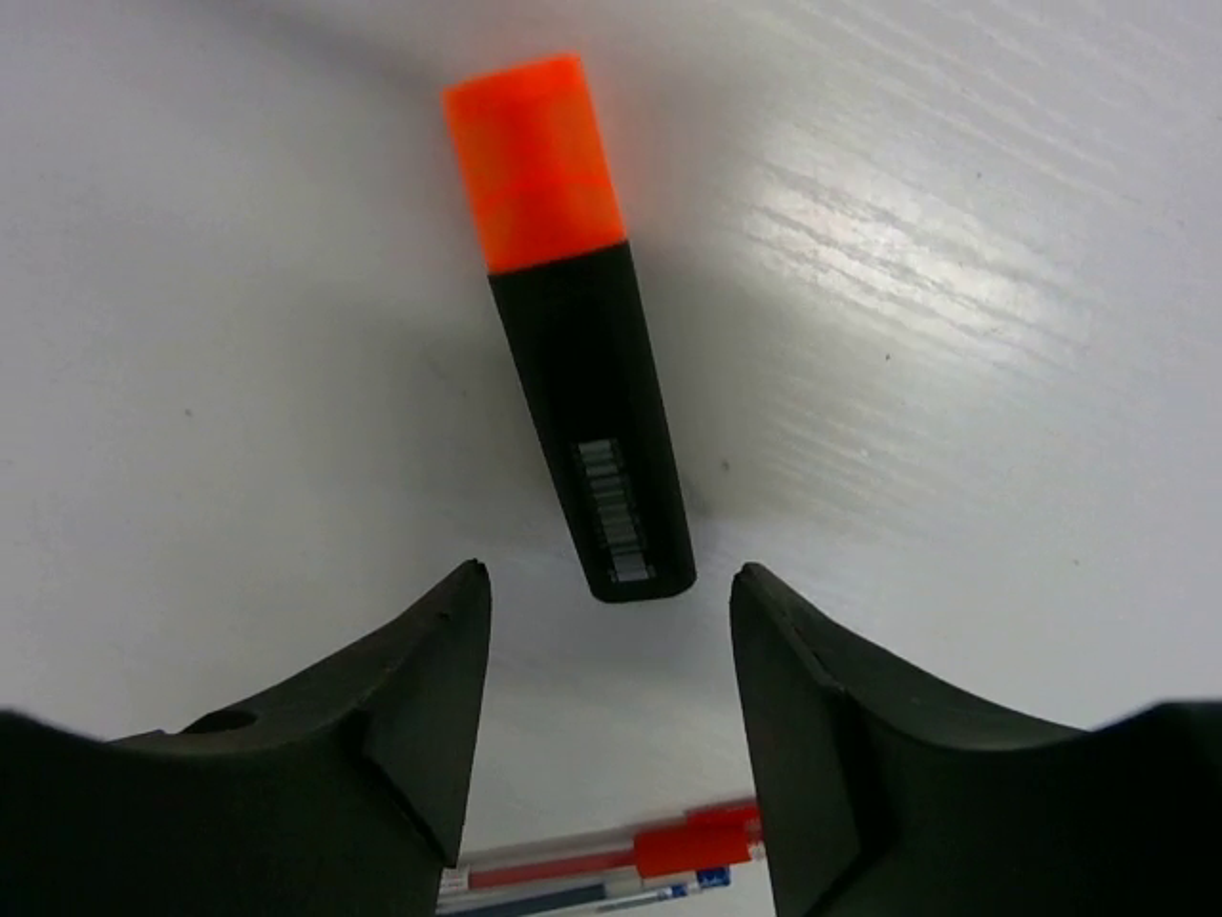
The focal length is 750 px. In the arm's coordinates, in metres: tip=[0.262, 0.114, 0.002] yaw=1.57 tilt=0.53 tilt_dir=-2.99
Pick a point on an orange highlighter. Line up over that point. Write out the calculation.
Orange highlighter: pixel (524, 128)
Where the gripper would land: (613, 561)
Gap right in the picture ≈ -0.014 m
Gap up in the picture ≈ 0.081 m
Picture right, in the arm's axes = (cos(yaw), sin(yaw)) = (cos(1.57), sin(1.57)) = (0.001, 1.000)
Picture up, in the arm's axes = (-sin(yaw), cos(yaw)) = (-1.000, 0.001)
Move = gap right × picture right + gap up × picture up = -0.014 × (0.001, 1.000) + 0.081 × (-1.000, 0.001) = (-0.081, -0.014) m
Target = tip + move = (0.262, 0.114) + (-0.081, -0.014) = (0.181, 0.100) m
Distance to move = √((-0.081)² + (-0.014)²) = 0.082 m
Lined up already (within 0.02 m)? 0.082 ≥ 0.02, so no
